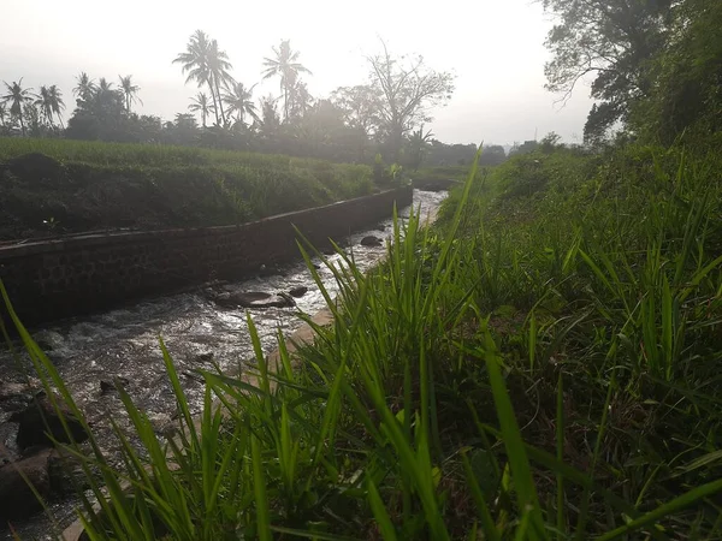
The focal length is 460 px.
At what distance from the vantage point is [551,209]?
209 inches

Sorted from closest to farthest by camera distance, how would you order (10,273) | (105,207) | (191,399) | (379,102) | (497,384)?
(497,384)
(191,399)
(10,273)
(105,207)
(379,102)

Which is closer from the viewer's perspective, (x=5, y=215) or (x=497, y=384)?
(x=497, y=384)

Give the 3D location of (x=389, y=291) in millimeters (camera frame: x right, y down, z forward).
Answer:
(97, 73, 1573)

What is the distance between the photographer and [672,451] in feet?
3.21

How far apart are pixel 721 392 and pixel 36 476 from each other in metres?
3.15

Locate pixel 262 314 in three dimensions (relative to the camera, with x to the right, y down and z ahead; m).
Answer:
(-1.31, 0.59, 6.09)

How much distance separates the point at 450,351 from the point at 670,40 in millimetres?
9416

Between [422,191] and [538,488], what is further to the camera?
[422,191]

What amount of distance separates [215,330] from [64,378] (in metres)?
1.72

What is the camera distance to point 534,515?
552mm

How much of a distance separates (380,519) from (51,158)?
9.70 meters

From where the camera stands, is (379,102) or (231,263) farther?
(379,102)

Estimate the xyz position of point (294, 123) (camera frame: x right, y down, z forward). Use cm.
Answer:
(-530, -1171, 3628)

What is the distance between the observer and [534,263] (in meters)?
2.25

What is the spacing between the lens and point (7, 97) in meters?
60.7

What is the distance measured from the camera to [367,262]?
30.9ft

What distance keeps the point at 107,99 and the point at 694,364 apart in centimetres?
6707

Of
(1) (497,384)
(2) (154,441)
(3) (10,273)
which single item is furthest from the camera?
(3) (10,273)

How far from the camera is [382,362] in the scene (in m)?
1.28

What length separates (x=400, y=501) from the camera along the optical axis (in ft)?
3.01

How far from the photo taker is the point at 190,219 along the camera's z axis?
869 centimetres

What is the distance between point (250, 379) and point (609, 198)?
323cm
